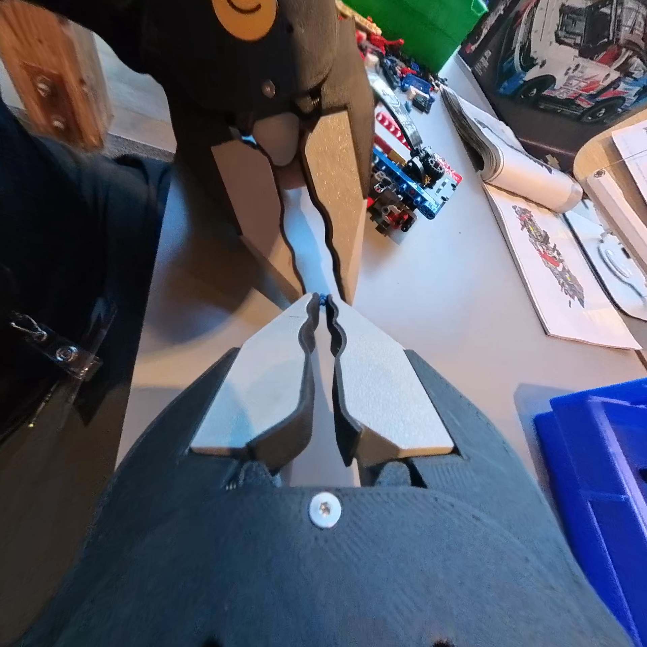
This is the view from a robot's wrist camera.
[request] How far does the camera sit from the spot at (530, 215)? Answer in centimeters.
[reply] Around 40.7 centimeters
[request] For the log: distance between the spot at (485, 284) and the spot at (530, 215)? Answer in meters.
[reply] Around 0.216 meters
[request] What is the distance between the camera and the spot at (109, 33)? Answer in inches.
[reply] Around 7.4 inches
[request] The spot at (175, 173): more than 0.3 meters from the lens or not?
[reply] No
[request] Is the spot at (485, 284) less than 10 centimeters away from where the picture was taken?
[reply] No
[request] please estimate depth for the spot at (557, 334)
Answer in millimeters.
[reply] Around 303 millimeters
